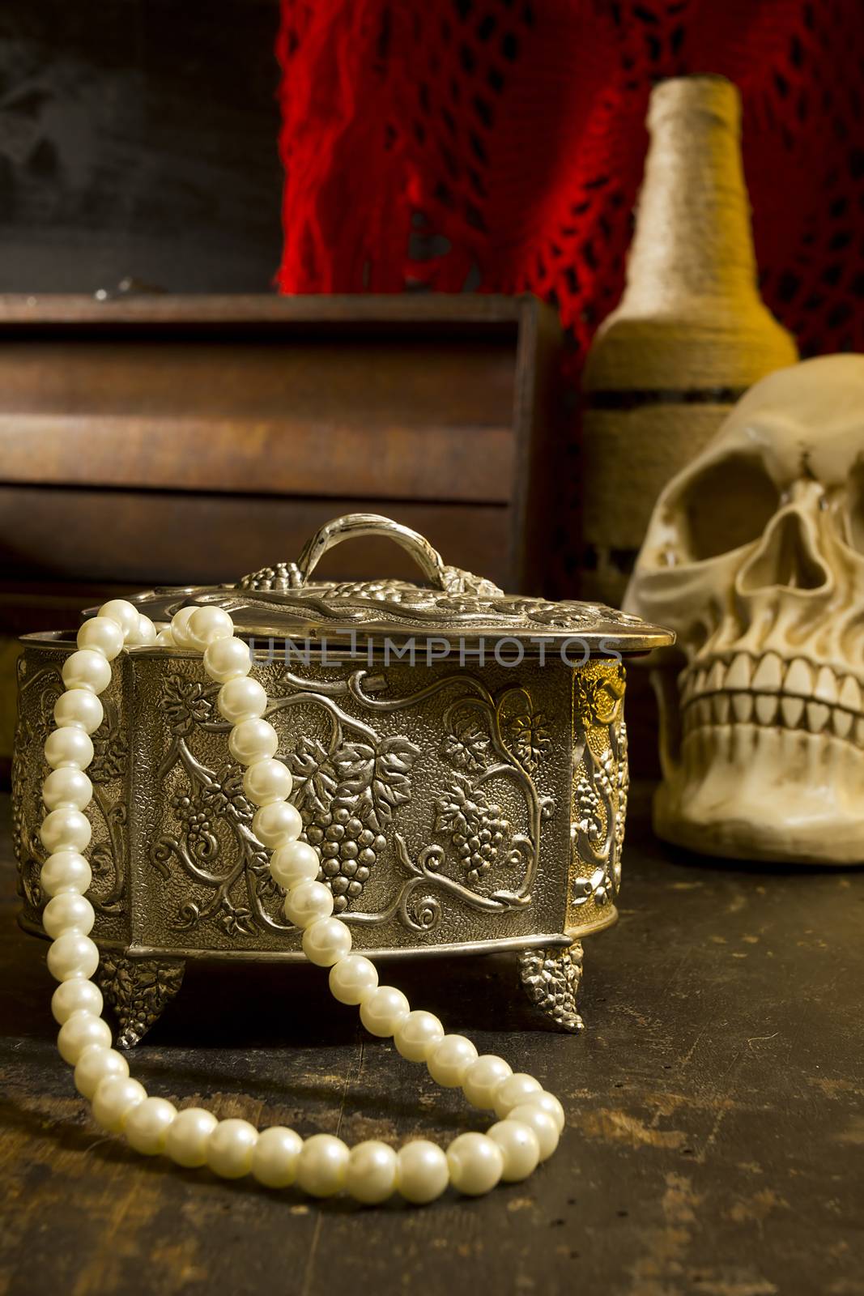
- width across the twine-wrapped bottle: 71 mm
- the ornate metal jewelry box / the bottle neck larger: The ornate metal jewelry box
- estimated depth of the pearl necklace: 348 mm
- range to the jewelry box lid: 385 mm
